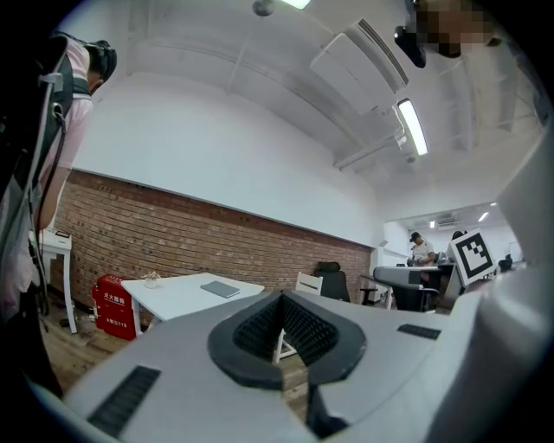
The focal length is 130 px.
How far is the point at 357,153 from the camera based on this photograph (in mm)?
1818

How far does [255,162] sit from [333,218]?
1.428 m

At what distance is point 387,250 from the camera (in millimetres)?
3002

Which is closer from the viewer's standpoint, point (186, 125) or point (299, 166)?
point (186, 125)

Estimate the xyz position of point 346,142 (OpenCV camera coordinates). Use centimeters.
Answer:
(129.2, -152.7, 208.4)

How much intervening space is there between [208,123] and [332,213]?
212.7 cm

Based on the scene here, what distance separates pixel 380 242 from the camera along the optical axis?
105.91 inches

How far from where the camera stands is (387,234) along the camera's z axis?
9.100 feet

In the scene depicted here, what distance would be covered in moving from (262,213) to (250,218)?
0.167 meters

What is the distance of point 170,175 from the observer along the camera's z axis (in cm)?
96.5

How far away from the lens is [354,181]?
2.597 metres

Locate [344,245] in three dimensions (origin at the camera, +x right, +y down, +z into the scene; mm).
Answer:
(1222, 425, 2269)

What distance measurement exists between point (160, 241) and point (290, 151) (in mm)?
1910

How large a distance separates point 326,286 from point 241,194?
1.542 metres

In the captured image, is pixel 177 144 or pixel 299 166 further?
pixel 299 166

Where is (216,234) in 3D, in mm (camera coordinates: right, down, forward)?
(-626, 126, 1249)

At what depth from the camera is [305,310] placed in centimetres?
7.7

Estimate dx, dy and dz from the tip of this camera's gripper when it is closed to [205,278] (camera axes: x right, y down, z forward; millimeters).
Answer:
(-615, 411, 847)

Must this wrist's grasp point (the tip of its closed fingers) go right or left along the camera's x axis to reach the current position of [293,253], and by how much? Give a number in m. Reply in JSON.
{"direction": "right", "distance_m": 0.181}

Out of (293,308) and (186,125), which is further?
(186,125)

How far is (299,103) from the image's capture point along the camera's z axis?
1.542 meters

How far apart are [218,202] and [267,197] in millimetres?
538

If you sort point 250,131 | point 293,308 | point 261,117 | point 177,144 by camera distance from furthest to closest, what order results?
point 261,117
point 250,131
point 177,144
point 293,308

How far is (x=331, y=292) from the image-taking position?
1498mm

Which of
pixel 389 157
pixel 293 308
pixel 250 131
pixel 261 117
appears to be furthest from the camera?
pixel 389 157

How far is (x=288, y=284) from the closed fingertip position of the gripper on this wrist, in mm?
1642

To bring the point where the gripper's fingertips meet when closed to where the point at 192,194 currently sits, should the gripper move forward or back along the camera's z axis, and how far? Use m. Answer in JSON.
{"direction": "forward", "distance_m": 0.952}
